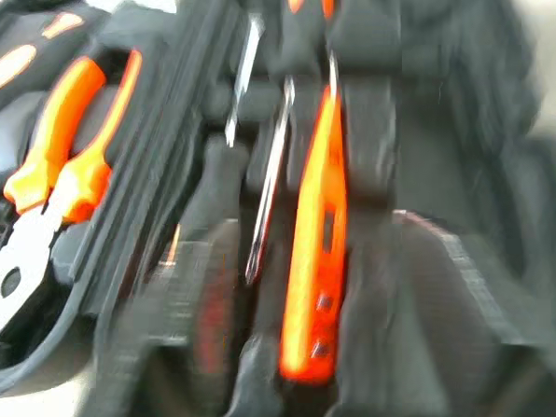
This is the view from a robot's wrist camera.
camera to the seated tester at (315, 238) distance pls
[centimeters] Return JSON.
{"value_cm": 11.9}
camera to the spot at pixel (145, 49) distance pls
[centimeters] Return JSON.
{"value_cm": 18.3}
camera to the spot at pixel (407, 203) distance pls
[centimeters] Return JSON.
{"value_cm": 13.8}
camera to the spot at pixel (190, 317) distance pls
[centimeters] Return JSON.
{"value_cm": 6.4}
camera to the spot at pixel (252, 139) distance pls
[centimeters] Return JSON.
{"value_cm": 15.4}
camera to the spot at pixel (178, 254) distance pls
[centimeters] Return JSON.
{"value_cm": 9.0}
